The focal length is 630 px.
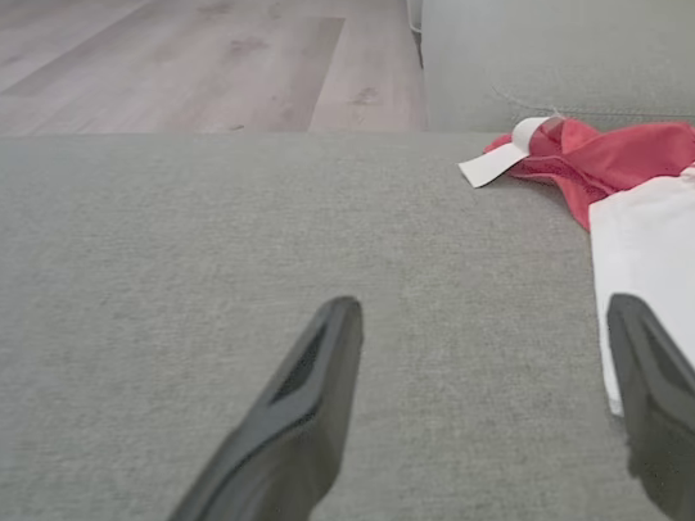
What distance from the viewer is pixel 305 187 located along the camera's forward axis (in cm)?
33.2

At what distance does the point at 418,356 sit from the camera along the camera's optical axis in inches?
8.47

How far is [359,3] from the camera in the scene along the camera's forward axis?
251.2 cm

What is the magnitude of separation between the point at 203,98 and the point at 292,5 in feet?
3.537

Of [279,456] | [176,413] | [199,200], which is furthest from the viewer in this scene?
[199,200]

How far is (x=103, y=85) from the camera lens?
166.7cm

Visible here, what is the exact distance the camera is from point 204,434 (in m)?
0.197

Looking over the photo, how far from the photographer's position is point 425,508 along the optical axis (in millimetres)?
168

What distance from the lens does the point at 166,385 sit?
215 mm

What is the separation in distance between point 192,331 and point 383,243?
0.086 meters

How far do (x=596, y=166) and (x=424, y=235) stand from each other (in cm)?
8.8

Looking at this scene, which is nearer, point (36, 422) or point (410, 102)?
point (36, 422)

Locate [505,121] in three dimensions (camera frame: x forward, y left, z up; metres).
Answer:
(0.599, -0.154, 0.137)

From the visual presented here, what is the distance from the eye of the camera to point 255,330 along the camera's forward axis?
0.233 metres

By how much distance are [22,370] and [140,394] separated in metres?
0.044

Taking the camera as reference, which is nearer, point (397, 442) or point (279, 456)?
point (279, 456)

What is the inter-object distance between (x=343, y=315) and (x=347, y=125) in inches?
53.63

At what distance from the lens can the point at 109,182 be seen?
0.351 meters

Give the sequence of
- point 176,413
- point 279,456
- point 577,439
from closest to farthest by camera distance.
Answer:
point 279,456, point 577,439, point 176,413

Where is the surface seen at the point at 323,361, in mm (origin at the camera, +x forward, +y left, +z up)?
(92, 3, -14)

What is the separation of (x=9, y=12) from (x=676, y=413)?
8.744ft

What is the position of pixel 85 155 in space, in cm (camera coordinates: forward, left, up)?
(38.7, 14.4, 5.9)
